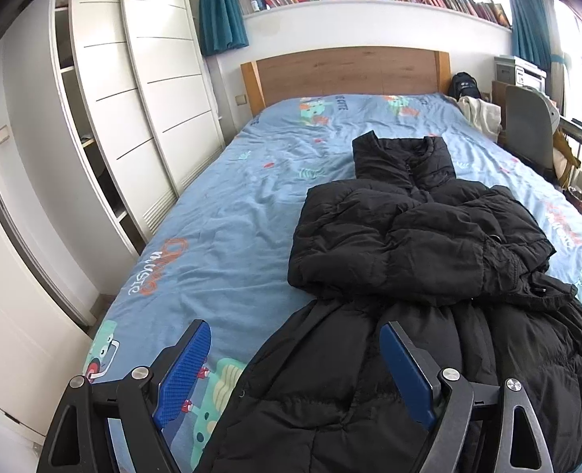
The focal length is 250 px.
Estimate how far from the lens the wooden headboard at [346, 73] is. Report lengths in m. ~1.484 meters.
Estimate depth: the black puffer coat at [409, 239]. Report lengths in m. ~0.304 meters.
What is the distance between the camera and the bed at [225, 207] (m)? ~0.679 meters.
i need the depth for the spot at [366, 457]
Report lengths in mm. ~147 millimeters.
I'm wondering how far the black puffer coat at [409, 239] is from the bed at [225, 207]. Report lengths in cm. ~51.7 centimeters.
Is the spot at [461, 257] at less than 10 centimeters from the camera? Nope.
